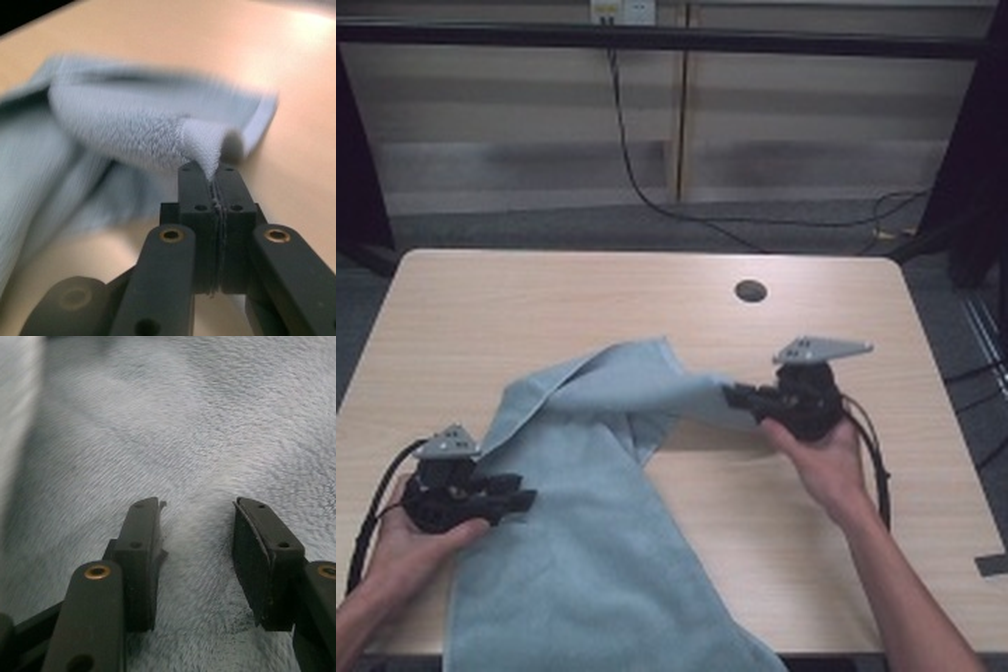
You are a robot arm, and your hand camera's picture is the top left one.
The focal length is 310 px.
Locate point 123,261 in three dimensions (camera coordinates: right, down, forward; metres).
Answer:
(-0.030, 0.064, 0.211)

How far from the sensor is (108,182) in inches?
9.91

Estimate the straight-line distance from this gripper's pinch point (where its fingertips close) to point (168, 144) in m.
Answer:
0.06

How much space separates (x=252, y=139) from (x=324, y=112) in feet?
0.24

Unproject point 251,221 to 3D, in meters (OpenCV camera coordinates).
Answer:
(0.022, 0.014, 0.080)

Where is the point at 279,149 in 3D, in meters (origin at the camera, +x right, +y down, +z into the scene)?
(0.093, -0.016, 0.249)

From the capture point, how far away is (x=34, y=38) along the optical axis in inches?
19.33

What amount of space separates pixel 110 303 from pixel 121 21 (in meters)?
0.49

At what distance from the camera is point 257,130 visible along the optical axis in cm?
26.0

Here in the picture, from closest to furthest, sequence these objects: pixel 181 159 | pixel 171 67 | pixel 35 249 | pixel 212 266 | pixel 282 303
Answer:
pixel 282 303, pixel 212 266, pixel 181 159, pixel 35 249, pixel 171 67

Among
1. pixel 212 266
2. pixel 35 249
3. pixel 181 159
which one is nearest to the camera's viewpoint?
pixel 212 266

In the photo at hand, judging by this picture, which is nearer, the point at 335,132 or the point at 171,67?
the point at 335,132

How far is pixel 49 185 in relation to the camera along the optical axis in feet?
0.77

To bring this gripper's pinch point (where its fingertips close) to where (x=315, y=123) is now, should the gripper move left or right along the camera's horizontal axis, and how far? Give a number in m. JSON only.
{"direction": "right", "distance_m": 0.116}

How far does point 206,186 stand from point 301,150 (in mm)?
178

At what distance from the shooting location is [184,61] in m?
0.36

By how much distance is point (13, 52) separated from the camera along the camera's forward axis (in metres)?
0.47

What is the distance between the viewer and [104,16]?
497 millimetres

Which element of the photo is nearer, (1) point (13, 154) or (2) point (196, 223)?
(2) point (196, 223)

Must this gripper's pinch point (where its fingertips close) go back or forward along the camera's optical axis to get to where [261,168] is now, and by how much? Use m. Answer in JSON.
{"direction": "forward", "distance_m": 0.128}

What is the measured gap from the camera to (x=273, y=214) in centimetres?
21.2

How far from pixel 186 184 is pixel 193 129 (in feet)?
0.23

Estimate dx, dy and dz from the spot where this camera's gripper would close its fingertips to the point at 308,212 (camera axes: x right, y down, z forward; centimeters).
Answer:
(8.5, 2.4, 9.6)

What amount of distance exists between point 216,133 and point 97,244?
0.12 metres

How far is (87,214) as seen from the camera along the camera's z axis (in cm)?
24.0

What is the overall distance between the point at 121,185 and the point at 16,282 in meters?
0.10

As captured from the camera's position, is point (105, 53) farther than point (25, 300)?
Yes
